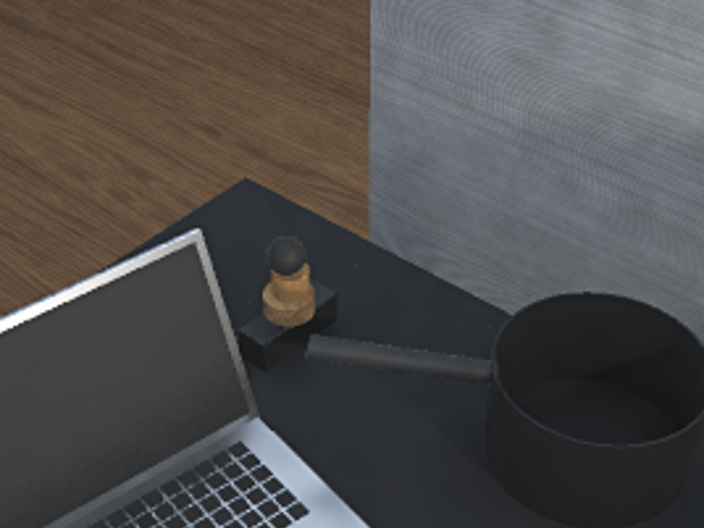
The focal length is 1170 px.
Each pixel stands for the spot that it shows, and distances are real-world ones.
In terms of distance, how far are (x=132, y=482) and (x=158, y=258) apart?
8.29 inches

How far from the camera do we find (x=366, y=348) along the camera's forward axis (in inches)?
41.18

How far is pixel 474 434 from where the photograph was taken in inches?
45.14

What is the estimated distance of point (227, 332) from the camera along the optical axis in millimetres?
1113

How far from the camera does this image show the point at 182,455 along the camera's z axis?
3.632 feet

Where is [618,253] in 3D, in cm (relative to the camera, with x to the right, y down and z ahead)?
(33.6, -1.3, 148.8)

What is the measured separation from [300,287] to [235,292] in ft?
0.465

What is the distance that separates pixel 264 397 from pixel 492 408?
0.811ft

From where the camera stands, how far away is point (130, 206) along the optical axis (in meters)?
2.875

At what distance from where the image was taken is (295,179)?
9.698 feet

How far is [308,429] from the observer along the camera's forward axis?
3.782 ft

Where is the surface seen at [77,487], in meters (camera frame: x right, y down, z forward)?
(-0.248, 0.201, 1.048)

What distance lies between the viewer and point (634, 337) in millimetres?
1148

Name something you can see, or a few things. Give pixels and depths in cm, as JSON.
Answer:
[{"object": "laptop", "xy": [114, 503], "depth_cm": 106.7}, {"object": "block", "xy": [285, 340], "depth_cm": 121.4}]
